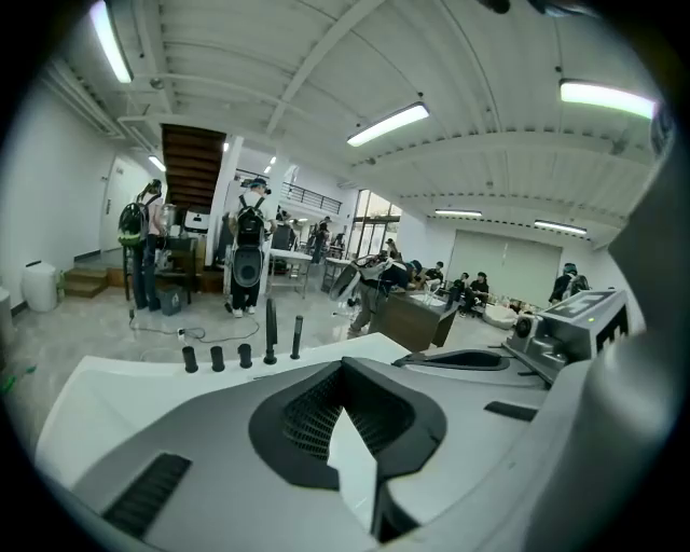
Q: Distance from the knobs at (217, 357) to the surface at (332, 264)?
A: They're about 2.94 m apart.
Q: depth from camera for the knobs at (217, 357)
A: 0.43 m, roughly.
Q: Is the surface at (301, 140) nearer the camera than the surface at (201, 293), or is it the reverse?
A: The surface at (201, 293) is the nearer one.
